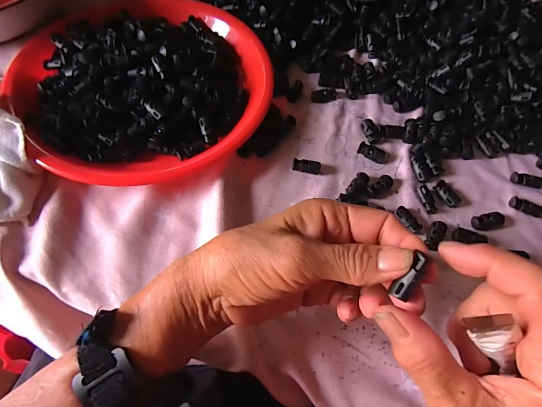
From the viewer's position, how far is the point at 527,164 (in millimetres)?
353

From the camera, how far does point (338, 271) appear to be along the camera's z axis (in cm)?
17.8

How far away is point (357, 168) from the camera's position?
0.34 m

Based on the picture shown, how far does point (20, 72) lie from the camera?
1.109ft

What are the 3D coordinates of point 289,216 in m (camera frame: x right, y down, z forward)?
(0.011, 0.008, 0.202)

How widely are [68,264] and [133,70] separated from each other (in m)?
0.19

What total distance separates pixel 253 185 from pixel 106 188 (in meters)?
0.14

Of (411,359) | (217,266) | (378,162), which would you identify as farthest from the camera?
(378,162)

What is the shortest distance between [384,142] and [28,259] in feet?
1.14

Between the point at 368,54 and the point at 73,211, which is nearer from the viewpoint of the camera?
the point at 73,211

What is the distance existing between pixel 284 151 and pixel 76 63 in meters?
0.22

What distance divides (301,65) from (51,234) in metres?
0.31

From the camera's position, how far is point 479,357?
17.2 cm

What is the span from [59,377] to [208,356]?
0.10 metres

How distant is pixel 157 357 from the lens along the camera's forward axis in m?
0.20

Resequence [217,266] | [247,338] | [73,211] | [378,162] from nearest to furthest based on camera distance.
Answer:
[217,266] < [247,338] < [73,211] < [378,162]

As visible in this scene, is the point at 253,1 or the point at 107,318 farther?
the point at 253,1

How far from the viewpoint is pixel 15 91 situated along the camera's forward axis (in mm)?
327

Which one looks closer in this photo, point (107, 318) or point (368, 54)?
point (107, 318)

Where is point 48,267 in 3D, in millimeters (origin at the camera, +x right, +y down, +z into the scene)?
(-181, 52, 270)

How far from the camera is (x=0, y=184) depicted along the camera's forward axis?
10.97 inches

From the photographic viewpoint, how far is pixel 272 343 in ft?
0.85

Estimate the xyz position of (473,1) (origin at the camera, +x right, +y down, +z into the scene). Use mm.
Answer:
(258, -258, 431)
